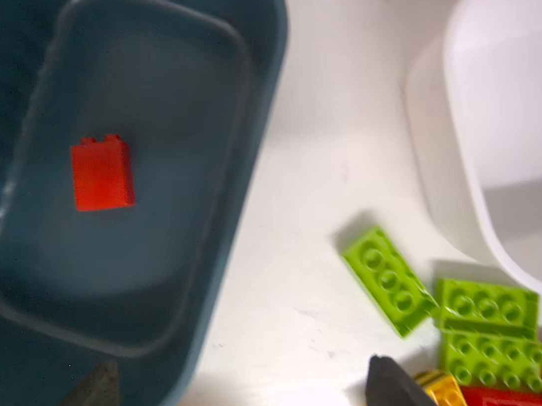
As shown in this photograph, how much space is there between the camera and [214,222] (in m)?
0.217

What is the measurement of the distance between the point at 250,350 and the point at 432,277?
0.133 m

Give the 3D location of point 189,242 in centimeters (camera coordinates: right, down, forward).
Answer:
(-5.5, 2.4, 21.9)

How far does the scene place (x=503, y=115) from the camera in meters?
0.244

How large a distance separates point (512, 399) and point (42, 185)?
0.326 m

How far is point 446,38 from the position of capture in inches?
6.84

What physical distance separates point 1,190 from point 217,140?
14.1cm

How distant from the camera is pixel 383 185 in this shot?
0.238 metres

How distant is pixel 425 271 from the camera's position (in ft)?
0.793

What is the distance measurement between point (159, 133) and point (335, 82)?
4.94 inches

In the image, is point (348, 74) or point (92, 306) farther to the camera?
point (348, 74)

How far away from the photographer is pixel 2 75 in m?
0.181

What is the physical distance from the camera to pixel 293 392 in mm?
231

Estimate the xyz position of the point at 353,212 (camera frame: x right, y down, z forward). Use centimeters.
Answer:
(5.6, 0.5, 23.6)

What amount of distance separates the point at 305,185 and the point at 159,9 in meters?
0.149

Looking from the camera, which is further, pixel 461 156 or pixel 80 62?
pixel 80 62

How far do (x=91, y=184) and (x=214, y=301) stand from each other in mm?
107

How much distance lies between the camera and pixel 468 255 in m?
0.235

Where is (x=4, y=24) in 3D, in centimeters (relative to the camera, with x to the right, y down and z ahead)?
(-15.0, -9.4, 17.3)

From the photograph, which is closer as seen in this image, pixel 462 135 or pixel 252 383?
pixel 462 135

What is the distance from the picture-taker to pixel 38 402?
0.526ft
